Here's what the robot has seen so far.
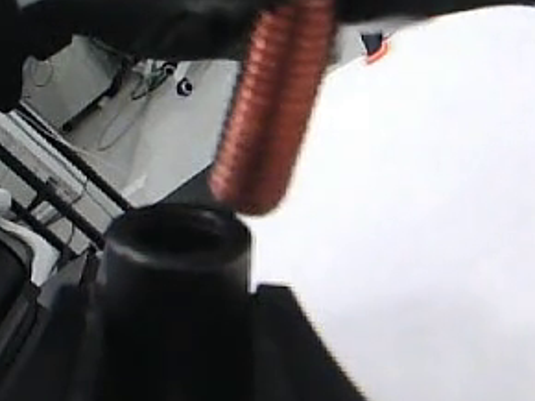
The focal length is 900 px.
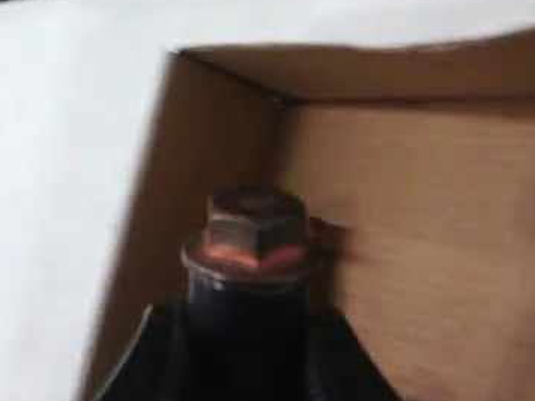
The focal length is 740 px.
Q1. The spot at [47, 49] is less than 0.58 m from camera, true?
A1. Yep.

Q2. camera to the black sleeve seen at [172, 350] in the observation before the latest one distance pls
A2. 0.106 m.

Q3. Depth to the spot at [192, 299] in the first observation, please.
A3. 0.104 m, roughly.

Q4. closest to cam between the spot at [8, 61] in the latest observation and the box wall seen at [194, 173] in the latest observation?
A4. The box wall seen at [194, 173] in the latest observation is in front.

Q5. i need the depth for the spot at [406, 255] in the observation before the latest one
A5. Roughly 0.473 m from the viewpoint.

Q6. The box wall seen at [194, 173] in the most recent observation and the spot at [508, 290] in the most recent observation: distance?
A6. My estimate is 0.092 m.

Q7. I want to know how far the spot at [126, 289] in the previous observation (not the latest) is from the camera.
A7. It's about 0.105 m away.

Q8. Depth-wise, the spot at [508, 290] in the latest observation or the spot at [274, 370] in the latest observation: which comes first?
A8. That's the spot at [274, 370] in the latest observation.

